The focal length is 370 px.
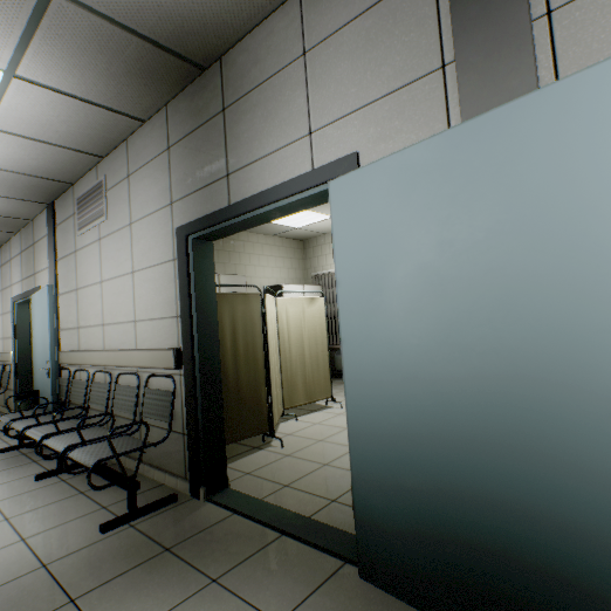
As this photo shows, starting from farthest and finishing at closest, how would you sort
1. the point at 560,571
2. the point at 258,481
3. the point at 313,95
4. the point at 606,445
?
the point at 258,481
the point at 313,95
the point at 560,571
the point at 606,445

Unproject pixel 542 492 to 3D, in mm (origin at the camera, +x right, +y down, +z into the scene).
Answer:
(816, 641, 1246)

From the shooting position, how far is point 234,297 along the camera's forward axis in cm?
405

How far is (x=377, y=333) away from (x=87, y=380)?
4.05m

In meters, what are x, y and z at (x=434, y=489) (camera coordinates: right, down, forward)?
(0.55, 0.77, 1.55)

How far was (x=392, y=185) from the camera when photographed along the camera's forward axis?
65.6 inches

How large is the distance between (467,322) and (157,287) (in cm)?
287

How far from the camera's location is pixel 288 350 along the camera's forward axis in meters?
5.26

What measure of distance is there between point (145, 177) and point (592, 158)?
11.7 ft

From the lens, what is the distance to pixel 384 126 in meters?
1.84

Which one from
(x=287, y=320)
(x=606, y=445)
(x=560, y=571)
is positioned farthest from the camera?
(x=287, y=320)

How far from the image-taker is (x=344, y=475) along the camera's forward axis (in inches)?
125

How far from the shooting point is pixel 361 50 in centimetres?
193

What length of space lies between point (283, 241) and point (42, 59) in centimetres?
611

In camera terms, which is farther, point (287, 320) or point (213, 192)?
point (287, 320)

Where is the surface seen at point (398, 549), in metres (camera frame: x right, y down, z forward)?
(0.43, 1.11, 1.70)

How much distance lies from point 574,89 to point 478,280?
68cm

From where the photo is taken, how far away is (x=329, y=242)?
8548 millimetres

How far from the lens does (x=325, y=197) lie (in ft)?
7.37

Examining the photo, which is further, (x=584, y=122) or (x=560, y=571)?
(x=560, y=571)

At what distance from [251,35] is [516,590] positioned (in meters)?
3.30

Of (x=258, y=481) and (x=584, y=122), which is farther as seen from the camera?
(x=258, y=481)

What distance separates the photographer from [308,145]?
2195 millimetres
